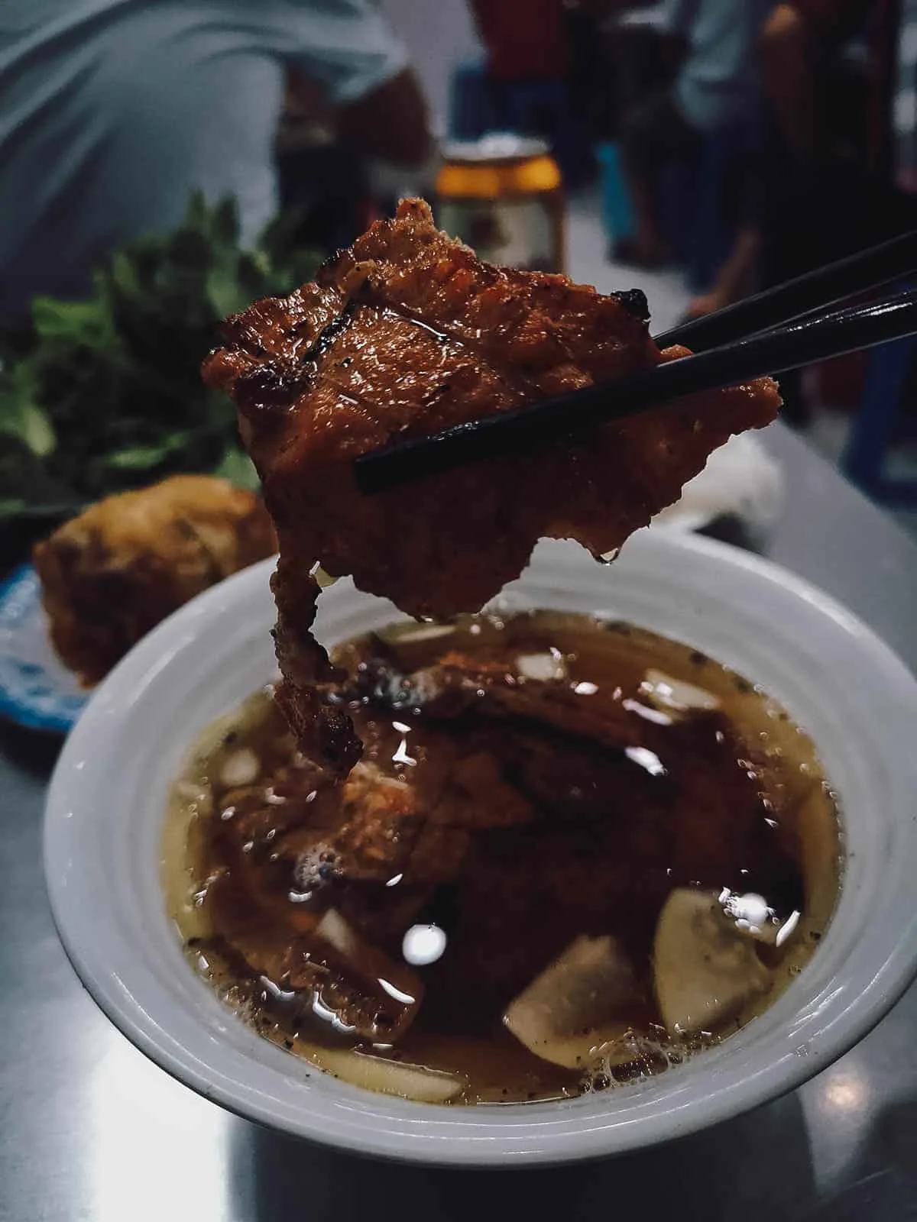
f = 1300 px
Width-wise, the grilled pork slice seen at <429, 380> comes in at 7 centimetres.
